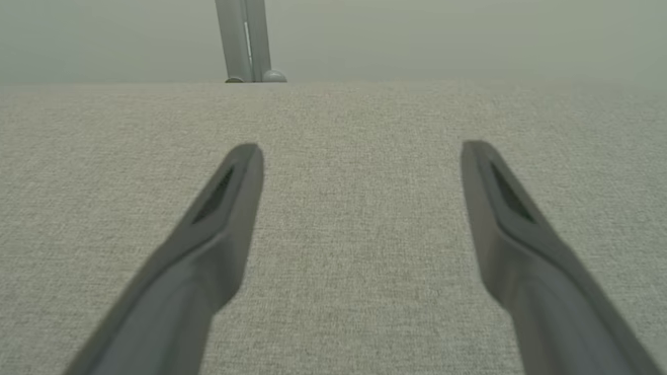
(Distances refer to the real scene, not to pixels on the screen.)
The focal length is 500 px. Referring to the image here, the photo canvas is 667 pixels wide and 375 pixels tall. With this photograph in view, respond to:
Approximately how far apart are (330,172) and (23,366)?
0.630 feet

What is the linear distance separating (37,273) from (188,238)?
23.4 cm

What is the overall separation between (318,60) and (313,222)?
0.534m

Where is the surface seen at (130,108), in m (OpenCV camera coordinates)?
(-0.175, -0.067, 0.429)

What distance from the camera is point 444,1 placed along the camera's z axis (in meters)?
0.704

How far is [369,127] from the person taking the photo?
38.9 cm

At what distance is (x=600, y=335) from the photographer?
2.74 inches

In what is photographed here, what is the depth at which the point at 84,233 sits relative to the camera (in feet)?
0.969

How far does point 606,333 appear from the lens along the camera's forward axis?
2.73 inches

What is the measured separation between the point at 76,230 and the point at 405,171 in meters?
0.204

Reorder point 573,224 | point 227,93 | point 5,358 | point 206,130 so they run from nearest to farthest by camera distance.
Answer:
1. point 5,358
2. point 573,224
3. point 206,130
4. point 227,93

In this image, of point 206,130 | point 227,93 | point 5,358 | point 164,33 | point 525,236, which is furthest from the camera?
point 164,33

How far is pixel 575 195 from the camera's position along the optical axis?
1.038 ft

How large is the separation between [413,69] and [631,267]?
1.804 feet

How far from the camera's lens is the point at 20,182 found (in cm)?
33.8

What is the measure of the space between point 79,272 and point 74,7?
24.66 inches

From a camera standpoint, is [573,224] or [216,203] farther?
[573,224]

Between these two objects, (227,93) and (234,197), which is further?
(227,93)

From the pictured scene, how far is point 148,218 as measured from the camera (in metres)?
0.303

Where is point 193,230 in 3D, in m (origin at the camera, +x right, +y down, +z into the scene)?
(-0.023, 0.007, 0.086)

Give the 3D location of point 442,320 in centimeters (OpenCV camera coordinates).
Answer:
(5.2, 6.2, 24.6)

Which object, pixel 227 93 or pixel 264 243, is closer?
pixel 264 243

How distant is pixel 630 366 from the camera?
0.066m
